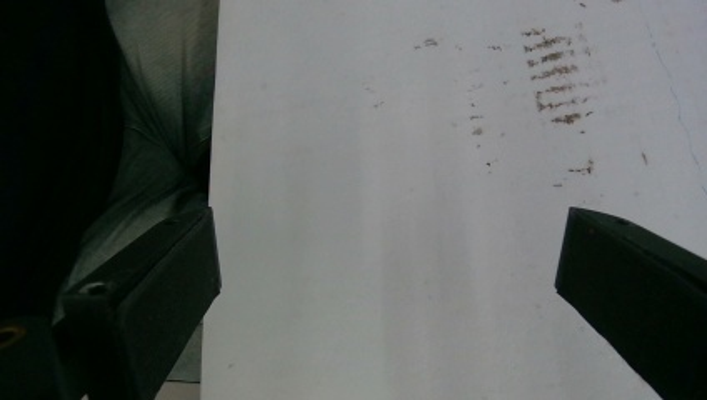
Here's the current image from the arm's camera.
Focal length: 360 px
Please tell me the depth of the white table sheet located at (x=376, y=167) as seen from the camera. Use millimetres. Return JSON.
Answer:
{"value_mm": 235}
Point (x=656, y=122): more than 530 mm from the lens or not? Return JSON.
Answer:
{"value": false}
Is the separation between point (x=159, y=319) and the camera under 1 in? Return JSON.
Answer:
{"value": false}
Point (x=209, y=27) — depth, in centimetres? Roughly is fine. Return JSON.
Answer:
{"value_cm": 42}
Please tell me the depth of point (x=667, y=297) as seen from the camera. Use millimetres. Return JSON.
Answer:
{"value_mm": 65}
